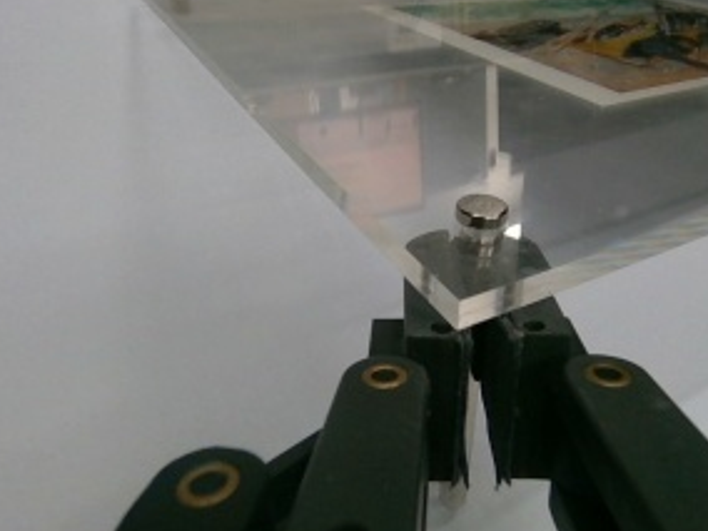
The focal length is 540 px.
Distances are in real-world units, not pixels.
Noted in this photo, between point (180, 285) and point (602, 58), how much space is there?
0.150m

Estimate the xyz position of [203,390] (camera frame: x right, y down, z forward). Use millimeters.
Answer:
(-35, 30, 133)

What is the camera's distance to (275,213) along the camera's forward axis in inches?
6.83

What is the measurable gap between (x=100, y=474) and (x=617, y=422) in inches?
4.11

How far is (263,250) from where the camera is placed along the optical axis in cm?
16.3

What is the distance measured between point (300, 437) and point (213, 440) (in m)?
0.019

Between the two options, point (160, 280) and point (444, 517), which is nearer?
point (444, 517)

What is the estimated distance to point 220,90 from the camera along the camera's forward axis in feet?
0.702

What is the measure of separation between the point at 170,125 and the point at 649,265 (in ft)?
0.566

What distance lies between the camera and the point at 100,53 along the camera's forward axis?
222mm

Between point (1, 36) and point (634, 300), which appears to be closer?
point (634, 300)

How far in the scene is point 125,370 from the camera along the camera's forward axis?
134 mm

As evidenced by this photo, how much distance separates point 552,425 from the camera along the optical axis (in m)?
0.076

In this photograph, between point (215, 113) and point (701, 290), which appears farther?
point (215, 113)

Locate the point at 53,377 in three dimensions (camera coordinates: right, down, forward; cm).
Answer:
(-6.9, 2.6, 13.2)

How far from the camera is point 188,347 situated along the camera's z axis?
0.458 feet

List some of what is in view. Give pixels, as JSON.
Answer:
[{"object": "metal stud", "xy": [482, 218]}, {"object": "thin standoff pin", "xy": [474, 410]}]

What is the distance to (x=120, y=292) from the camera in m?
0.149
